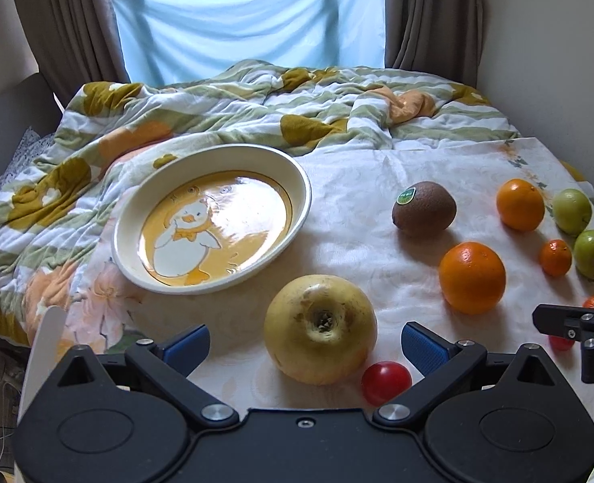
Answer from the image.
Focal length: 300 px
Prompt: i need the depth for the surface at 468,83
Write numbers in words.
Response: one hundred eleven centimetres

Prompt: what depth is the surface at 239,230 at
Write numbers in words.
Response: twenty-eight centimetres

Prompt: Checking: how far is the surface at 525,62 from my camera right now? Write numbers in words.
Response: seventy-one centimetres

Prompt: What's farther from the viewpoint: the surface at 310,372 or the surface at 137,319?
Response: the surface at 137,319

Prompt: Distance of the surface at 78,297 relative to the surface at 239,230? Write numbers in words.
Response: eighteen centimetres

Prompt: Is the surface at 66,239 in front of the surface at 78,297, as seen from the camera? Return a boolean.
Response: false

